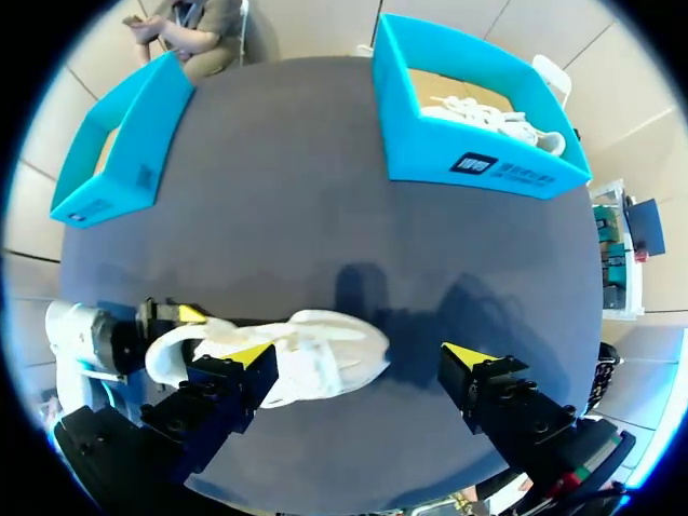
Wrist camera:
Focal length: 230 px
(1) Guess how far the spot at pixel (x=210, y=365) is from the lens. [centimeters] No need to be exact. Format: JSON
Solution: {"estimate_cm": 6}
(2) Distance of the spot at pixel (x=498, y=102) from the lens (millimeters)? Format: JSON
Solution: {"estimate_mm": 354}
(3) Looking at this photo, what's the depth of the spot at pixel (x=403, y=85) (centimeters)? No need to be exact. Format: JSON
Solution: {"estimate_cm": 19}
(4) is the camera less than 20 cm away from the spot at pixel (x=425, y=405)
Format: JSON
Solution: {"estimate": false}
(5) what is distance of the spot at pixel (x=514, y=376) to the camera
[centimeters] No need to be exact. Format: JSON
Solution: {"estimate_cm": 6}
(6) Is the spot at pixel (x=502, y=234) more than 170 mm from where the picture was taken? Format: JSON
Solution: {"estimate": true}
